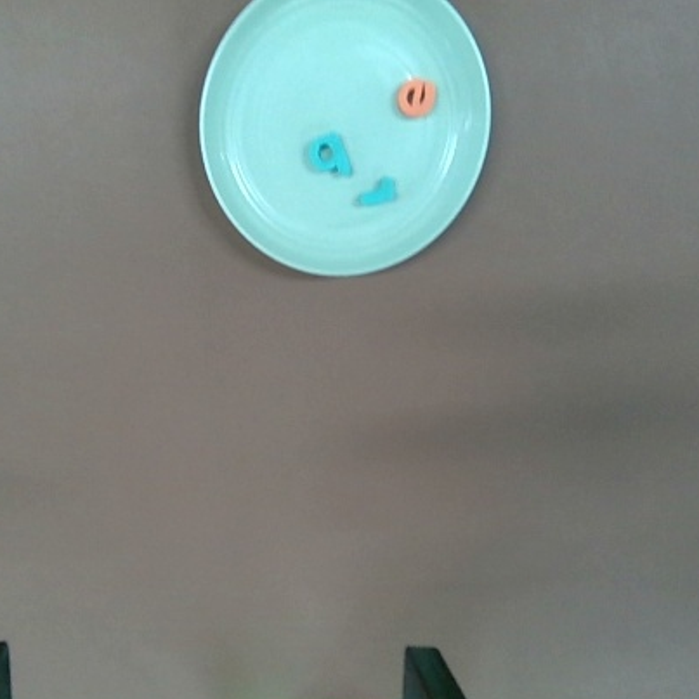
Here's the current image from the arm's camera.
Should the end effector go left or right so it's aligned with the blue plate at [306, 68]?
right
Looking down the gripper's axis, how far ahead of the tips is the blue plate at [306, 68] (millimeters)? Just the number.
330
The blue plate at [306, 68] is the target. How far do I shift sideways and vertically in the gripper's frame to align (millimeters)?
47 to the right, then 265 up
